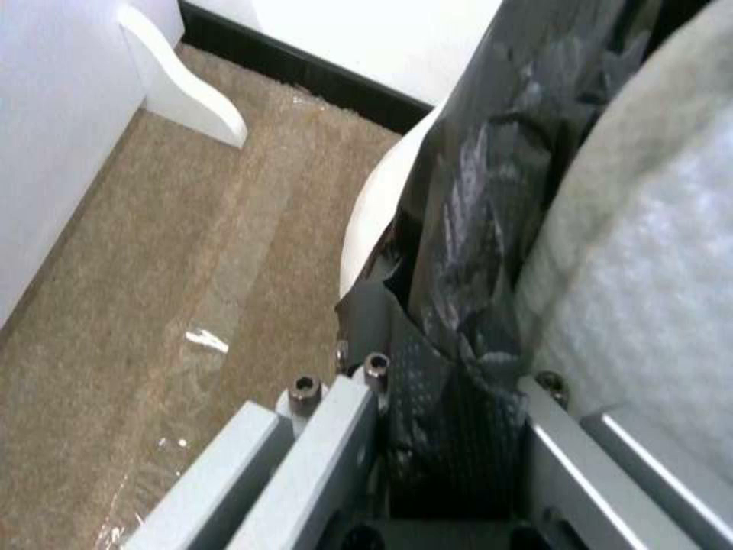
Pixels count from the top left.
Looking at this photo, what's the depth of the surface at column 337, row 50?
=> That's 505 mm.
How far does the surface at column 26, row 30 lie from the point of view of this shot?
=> It's roughly 333 mm from the lens.
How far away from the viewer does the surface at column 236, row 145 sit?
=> 504 mm, roughly.
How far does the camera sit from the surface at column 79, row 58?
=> Close to 387 mm.
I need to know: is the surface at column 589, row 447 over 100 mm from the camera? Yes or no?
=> No
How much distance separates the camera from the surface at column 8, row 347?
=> The depth is 378 mm.
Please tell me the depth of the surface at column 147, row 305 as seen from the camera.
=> It's 416 mm away.
